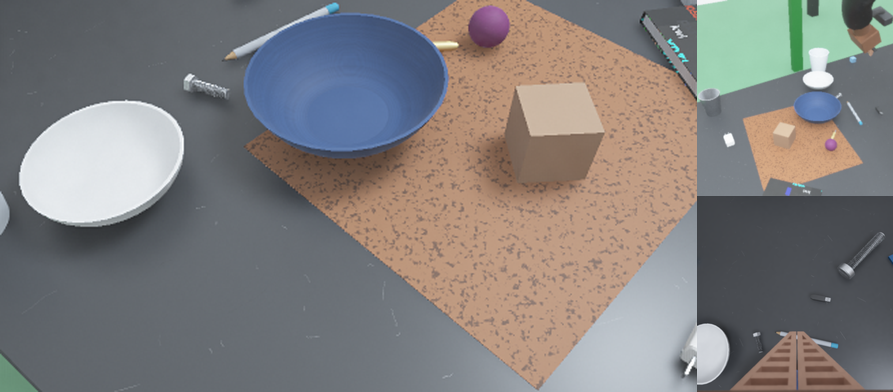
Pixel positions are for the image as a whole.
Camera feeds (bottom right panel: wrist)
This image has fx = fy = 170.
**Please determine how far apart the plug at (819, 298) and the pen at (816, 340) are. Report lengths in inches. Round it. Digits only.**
4

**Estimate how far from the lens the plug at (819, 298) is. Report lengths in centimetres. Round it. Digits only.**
37

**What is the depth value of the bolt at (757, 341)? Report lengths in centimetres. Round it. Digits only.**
38

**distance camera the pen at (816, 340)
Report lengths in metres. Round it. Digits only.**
0.35

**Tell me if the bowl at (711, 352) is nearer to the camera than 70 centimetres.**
yep

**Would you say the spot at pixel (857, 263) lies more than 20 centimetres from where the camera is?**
yep

